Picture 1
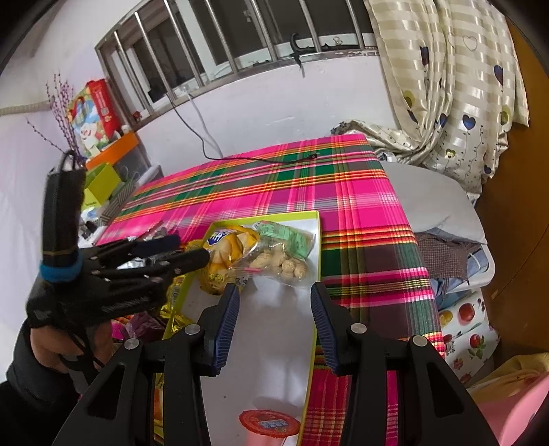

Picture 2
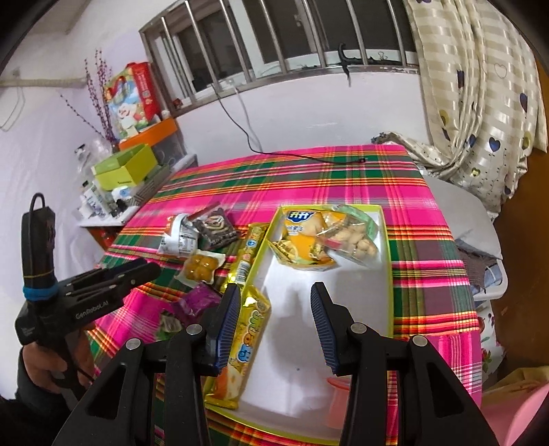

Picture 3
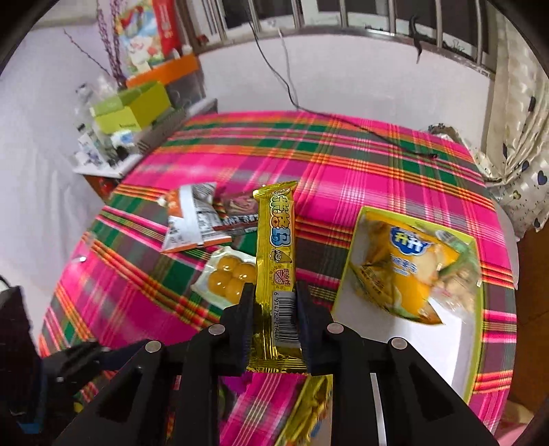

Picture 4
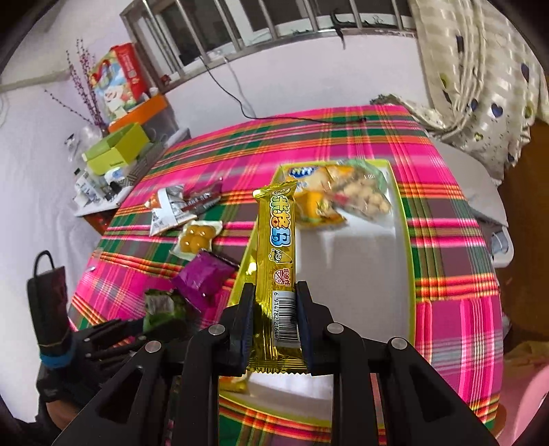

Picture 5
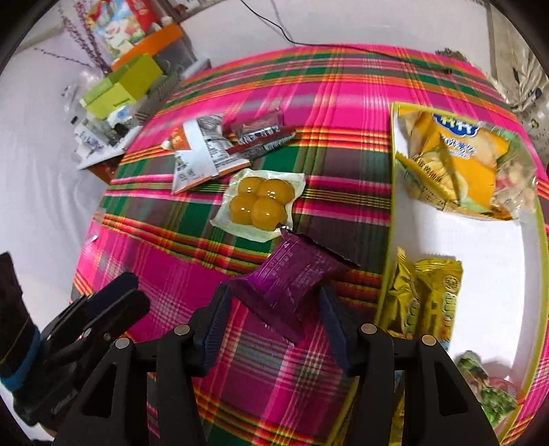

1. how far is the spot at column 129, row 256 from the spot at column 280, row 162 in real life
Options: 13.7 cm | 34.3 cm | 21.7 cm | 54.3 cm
21.7 cm
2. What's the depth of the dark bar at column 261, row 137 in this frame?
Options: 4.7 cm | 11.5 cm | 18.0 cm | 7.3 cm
18.0 cm
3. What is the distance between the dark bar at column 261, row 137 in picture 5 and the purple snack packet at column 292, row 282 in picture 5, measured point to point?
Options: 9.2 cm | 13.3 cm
13.3 cm
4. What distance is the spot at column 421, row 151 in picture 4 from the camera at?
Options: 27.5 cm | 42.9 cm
27.5 cm
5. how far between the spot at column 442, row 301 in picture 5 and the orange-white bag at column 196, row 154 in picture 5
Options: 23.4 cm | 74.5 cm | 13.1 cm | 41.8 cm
23.4 cm
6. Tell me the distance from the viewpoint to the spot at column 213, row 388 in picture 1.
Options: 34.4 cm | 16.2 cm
16.2 cm
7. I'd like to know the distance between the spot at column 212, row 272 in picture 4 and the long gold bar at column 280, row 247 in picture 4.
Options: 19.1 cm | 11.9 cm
11.9 cm
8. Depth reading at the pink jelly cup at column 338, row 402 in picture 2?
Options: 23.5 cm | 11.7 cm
11.7 cm
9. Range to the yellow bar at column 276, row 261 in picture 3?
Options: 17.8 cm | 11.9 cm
11.9 cm
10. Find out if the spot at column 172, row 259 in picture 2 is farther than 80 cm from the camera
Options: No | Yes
No
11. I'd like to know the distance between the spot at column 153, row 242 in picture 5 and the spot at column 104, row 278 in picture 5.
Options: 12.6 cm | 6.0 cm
12.6 cm
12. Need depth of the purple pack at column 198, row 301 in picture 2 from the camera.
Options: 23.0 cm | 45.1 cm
23.0 cm
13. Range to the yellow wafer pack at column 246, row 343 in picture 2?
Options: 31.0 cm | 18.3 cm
18.3 cm
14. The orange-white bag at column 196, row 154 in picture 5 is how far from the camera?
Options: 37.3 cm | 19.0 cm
19.0 cm
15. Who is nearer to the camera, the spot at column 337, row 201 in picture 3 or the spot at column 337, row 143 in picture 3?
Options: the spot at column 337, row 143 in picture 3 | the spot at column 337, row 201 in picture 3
the spot at column 337, row 201 in picture 3
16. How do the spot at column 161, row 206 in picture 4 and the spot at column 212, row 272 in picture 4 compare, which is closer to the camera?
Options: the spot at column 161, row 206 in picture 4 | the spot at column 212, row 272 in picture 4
the spot at column 212, row 272 in picture 4
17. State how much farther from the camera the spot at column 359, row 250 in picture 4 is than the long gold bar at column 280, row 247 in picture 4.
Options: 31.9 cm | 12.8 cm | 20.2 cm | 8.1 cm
8.1 cm
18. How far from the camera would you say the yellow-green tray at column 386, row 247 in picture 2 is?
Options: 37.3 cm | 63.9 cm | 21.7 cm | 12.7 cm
21.7 cm
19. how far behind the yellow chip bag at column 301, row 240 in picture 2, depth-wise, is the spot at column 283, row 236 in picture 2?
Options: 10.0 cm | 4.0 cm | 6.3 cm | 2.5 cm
4.0 cm
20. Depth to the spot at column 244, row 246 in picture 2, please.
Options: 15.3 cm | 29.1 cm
29.1 cm
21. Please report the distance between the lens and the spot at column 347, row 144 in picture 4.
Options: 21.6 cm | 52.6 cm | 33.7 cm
33.7 cm
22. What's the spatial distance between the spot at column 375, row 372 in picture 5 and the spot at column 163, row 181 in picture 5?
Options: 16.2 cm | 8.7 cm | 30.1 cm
30.1 cm
